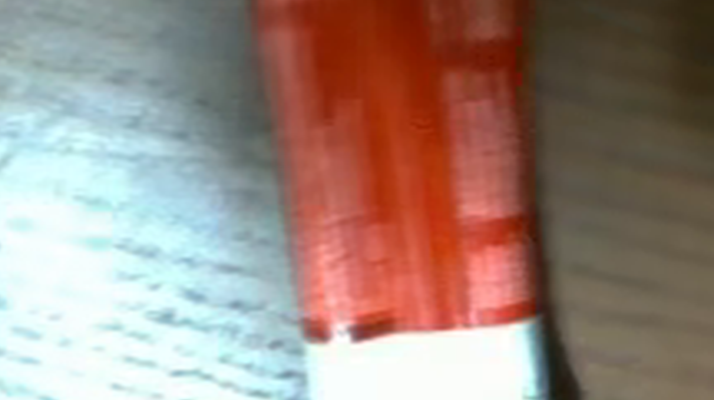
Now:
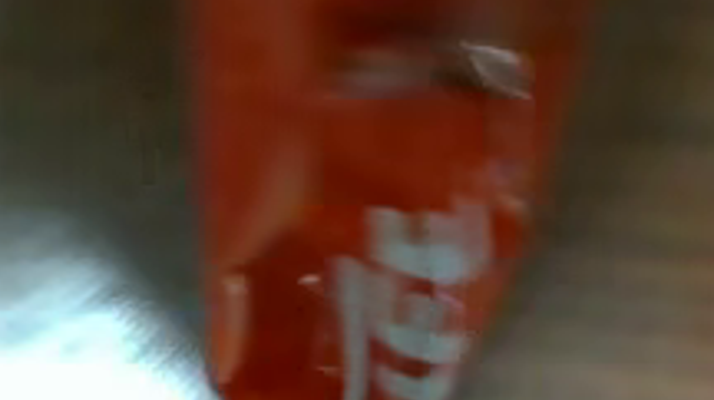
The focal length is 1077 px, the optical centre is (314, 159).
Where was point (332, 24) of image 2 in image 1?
[535, 301]
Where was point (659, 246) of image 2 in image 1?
out of view
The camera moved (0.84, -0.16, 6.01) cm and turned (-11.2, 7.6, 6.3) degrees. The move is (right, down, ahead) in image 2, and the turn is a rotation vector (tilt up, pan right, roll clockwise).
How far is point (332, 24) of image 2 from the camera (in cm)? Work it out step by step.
In image 1: (535, 301)
Lens distortion: small
Without the rotation = (535, 301) rotated by (11.2, -7.6, -6.3) degrees = (391, 72)
Disparity in x = 391 − 332 = 59 px
Pixels from centre = 391 − 314 = 77 px
Depth = (focal length × move right − pixels from centre × move ahead) / disparity = (1077 × 0.84 − 77 × 6.01) / 59 = (904.68 − 462.77) / 59 = 441.91 / 59 = 7.5 cm
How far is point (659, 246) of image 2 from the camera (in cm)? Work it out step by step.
In image 1: out of view, so can't triangulate
Depth by eye ≈ 9.3 cm
